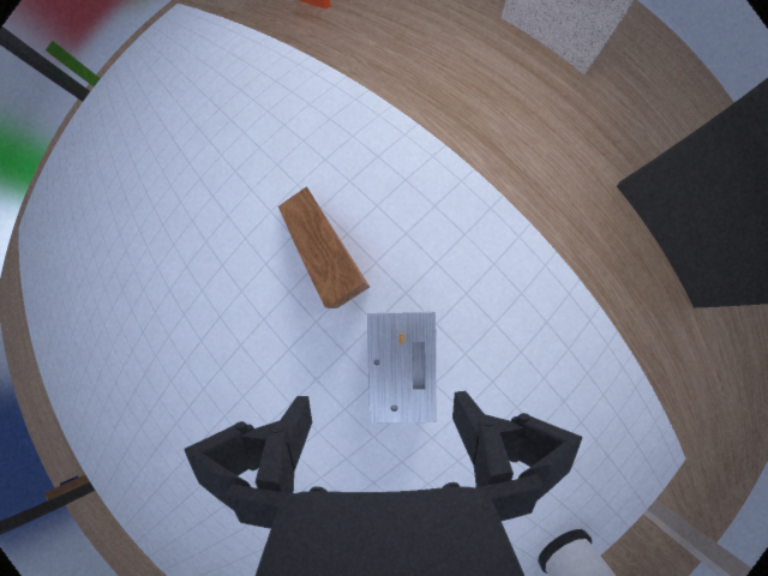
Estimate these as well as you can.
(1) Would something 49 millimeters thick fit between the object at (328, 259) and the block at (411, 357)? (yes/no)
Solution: no
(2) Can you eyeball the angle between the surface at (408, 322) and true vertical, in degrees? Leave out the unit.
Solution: 90
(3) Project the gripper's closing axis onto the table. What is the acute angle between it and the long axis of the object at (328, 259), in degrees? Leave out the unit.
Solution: 59
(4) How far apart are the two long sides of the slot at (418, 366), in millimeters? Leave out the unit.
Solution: 11
